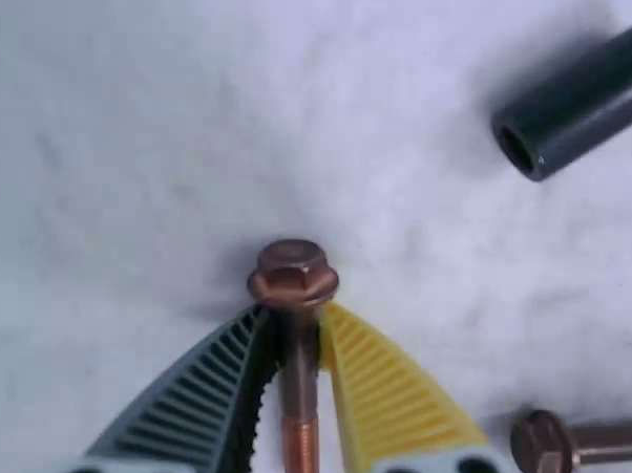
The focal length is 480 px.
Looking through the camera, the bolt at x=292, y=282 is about 11 cm away.
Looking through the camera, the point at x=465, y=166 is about 11 cm away.
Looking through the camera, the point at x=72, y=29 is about 10 cm away.
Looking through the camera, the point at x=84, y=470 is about 8 cm away.
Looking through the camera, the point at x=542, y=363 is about 14 cm away.
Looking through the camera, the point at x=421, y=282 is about 13 cm away.
